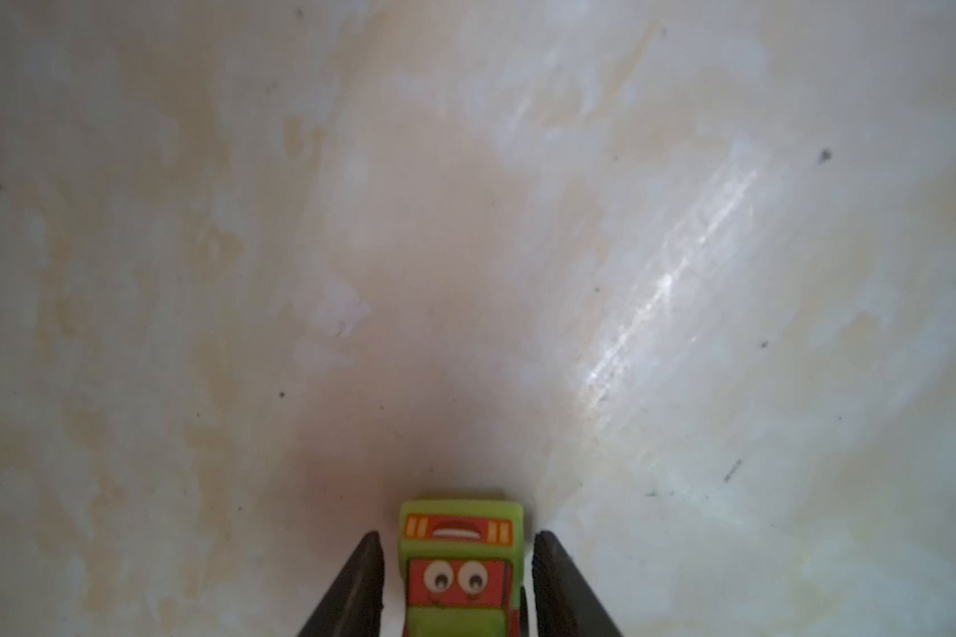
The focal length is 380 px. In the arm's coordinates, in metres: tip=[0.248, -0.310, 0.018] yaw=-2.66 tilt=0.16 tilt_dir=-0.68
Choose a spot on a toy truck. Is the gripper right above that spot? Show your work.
Toy truck: pixel (461, 586)
Going straight down, the gripper lands at: (456, 550)
Offset right in the picture ≈ 0.002 m
Offset up in the picture ≈ 0.006 m, ignoring height (the point only appears below the landing spot because of the viewpoint)
Picture right, in the arm's axes = (cos(yaw), sin(yaw)) = (cos(-2.66), sin(-2.66)) = (-0.886, -0.463)
Picture up, in the arm's axes = (-sin(yaw), cos(yaw)) = (0.463, -0.886)
Move = offset right × picture right + offset up × picture up = 0.002 × (-0.886, -0.463) + 0.006 × (0.463, -0.886) = (0.001, -0.006) m
Target = tip + move = (0.248, -0.310) + (0.001, -0.006) = (0.249, -0.316) m
Distance to move = √(0.001² + (-0.006)²) = 0.006 m
Lined up (within 0.02 m)? 0.006 < 0.02, so yes
